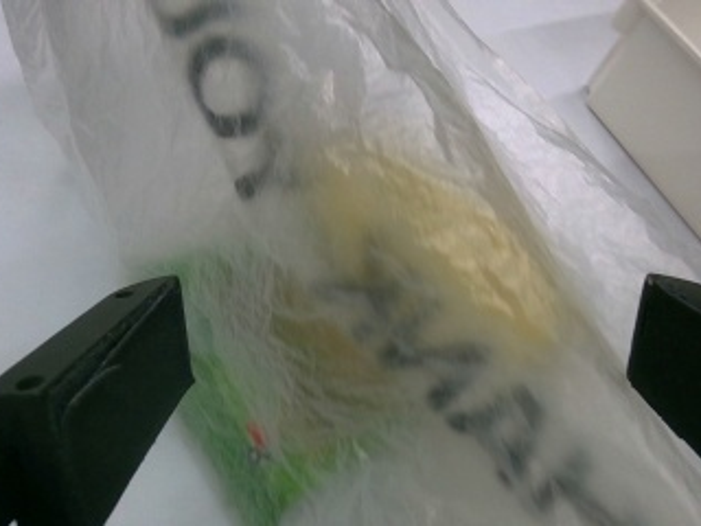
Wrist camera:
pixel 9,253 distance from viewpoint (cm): 21
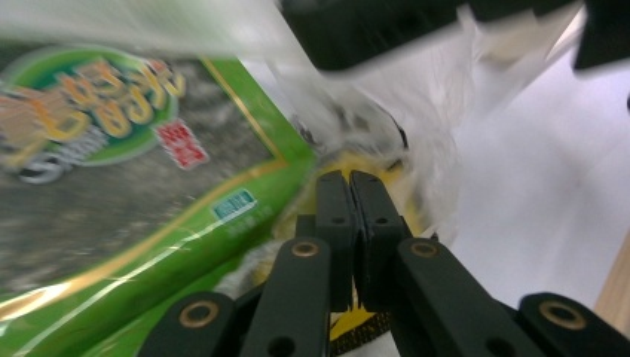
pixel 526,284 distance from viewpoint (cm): 15
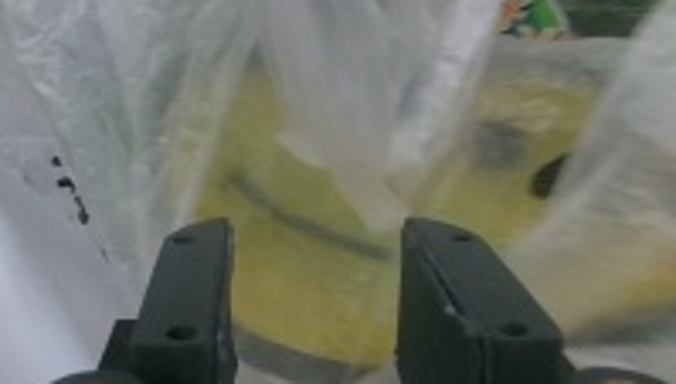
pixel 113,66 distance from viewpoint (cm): 15
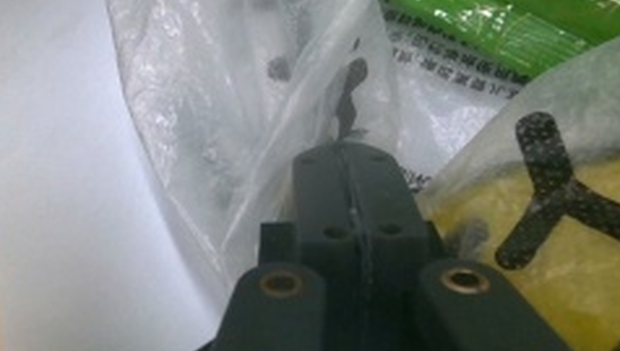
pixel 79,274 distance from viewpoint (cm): 13
